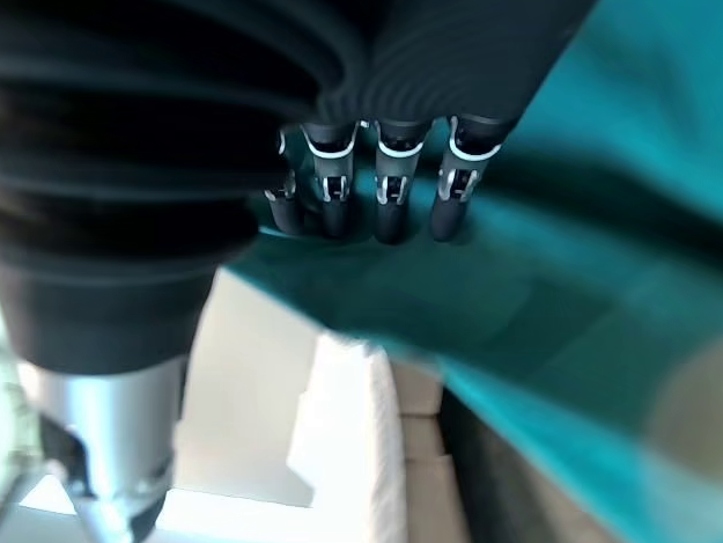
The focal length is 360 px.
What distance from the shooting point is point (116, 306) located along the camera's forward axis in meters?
0.058

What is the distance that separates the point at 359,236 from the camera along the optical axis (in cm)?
15.7

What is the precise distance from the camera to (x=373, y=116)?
8.6 centimetres

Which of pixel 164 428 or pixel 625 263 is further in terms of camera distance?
pixel 625 263

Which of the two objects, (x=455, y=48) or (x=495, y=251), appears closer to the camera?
(x=455, y=48)

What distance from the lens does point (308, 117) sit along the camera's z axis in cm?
7.1

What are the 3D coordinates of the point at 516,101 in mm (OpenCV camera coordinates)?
(33, -36, 81)

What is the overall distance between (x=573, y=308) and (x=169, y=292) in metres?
0.154

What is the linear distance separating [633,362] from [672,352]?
0.058ft

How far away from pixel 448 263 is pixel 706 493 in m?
0.118

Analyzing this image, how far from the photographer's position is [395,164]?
0.118 m

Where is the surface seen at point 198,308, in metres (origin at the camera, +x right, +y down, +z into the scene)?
(-0.033, 0.007, 0.072)

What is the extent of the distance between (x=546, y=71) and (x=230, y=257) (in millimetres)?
71

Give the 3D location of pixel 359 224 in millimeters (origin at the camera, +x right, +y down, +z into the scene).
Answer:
(-1, -20, 157)

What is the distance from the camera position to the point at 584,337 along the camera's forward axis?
5.95 inches

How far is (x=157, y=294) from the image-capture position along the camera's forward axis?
0.061 metres

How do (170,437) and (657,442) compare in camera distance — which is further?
(657,442)

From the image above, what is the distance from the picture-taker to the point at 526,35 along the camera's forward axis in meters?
0.066

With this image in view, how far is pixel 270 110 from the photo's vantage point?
6.2 cm

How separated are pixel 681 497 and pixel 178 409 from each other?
6.56 inches

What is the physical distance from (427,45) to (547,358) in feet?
0.407
